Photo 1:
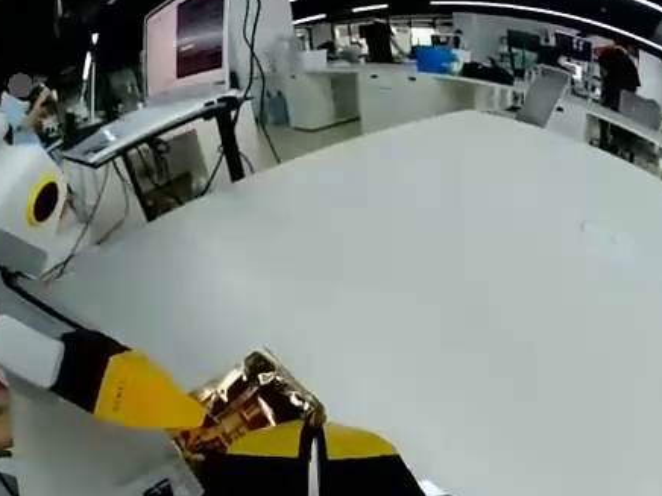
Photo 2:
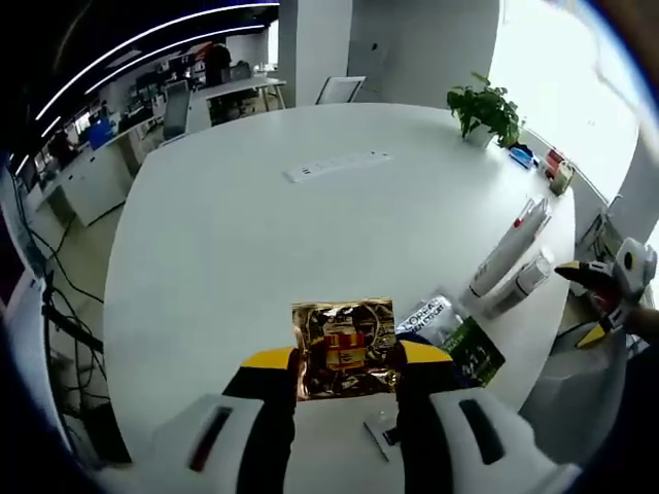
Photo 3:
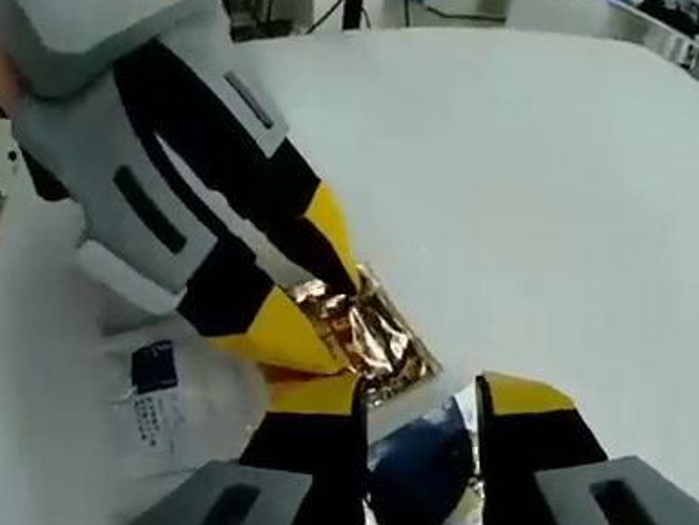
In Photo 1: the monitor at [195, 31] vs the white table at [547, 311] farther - The monitor.
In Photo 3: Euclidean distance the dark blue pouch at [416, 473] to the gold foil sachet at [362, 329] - 64 mm.
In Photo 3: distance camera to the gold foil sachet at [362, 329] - 162 mm.
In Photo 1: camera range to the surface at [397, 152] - 530 mm.
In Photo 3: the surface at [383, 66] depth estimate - 347 mm.
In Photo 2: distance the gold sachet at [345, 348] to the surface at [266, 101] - 3424 mm.
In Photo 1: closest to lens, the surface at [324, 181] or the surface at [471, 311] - The surface at [471, 311].
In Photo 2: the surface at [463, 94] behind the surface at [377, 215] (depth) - 250 mm.
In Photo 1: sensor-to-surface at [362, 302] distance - 241 mm.
